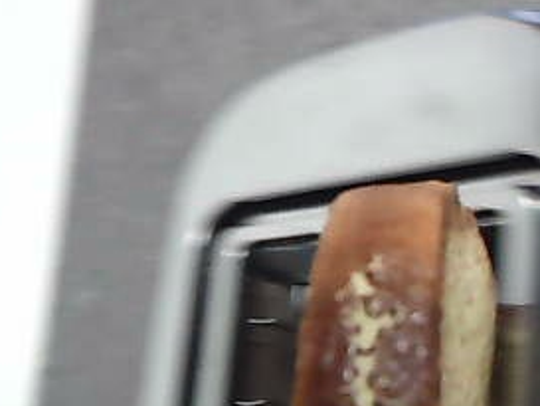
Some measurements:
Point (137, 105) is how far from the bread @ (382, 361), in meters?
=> 0.568
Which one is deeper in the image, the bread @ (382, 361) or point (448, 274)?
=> point (448, 274)
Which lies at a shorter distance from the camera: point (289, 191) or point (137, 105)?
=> point (289, 191)
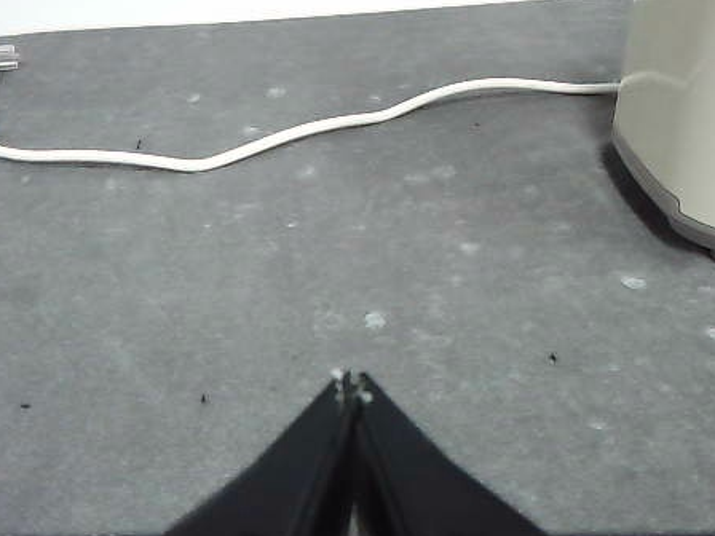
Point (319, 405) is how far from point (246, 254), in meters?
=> 0.274
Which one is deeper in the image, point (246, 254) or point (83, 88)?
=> point (83, 88)
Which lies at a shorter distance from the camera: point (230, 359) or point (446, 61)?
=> point (230, 359)
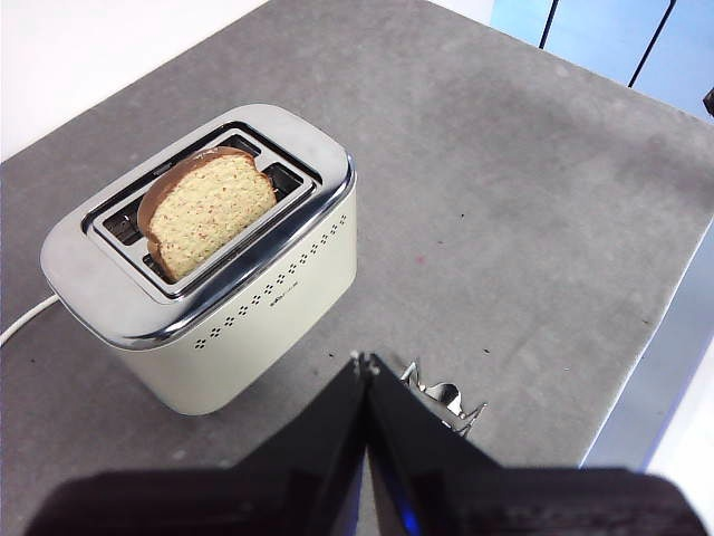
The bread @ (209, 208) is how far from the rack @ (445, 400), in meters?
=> 0.297
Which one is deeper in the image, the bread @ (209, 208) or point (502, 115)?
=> point (502, 115)
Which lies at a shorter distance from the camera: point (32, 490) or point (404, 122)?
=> point (32, 490)
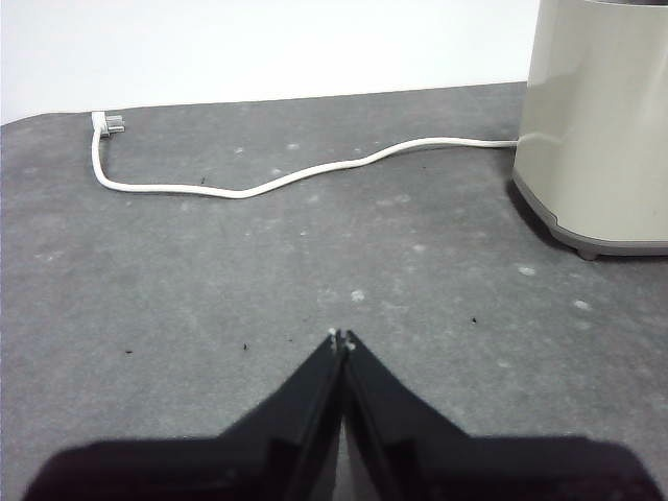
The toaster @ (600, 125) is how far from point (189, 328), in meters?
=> 0.292
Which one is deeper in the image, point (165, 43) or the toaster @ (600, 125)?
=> point (165, 43)
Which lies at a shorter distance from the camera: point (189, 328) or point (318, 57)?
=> point (189, 328)
